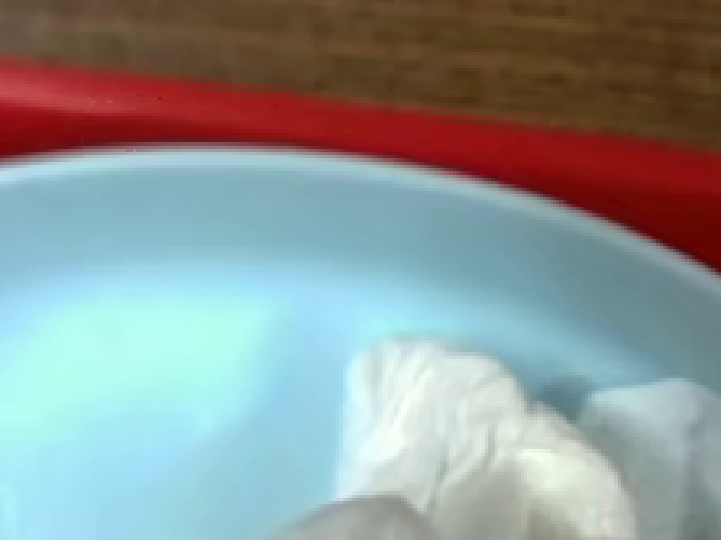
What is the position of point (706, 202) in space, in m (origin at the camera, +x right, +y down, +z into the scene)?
(0.034, -0.007, 0.100)

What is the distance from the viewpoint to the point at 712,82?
0.390 ft

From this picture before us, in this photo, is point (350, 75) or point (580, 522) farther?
point (350, 75)

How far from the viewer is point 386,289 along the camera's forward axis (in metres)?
0.106

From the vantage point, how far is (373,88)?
11.8 centimetres

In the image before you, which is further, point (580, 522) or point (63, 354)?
point (63, 354)

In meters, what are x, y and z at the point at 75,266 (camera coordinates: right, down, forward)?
(-0.027, 0.000, 0.107)

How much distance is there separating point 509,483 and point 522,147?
0.031m

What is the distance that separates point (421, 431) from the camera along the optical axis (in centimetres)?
9.6

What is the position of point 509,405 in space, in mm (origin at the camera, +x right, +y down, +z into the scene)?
(14, 12, 94)

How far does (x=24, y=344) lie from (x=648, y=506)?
2.48 inches

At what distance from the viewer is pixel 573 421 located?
0.097m

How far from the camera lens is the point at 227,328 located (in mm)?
109

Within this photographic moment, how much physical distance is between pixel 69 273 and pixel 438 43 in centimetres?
4.6

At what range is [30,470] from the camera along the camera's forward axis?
0.109 m

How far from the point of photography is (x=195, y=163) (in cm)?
9.5

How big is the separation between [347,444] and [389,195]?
2.4cm

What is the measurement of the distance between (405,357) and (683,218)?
0.100 ft

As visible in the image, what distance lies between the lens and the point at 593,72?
0.119 metres
